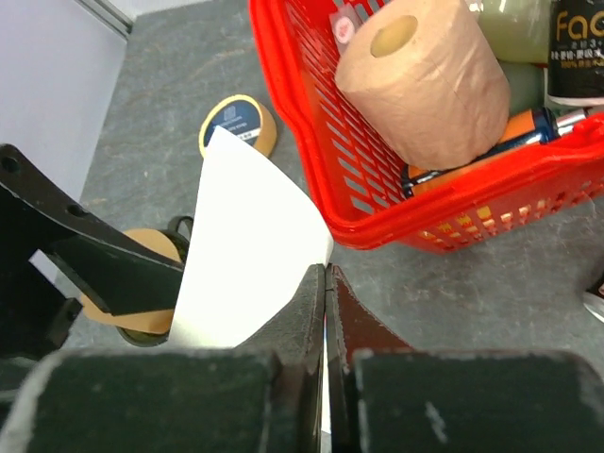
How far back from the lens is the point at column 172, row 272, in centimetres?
20.5 centimetres
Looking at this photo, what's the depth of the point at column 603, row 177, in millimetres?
290 millimetres
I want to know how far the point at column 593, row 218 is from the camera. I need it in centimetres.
37.4 centimetres
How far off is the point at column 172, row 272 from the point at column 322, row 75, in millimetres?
212 millimetres
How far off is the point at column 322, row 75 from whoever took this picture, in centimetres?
33.4 centimetres
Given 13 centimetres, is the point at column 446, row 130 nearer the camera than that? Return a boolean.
False
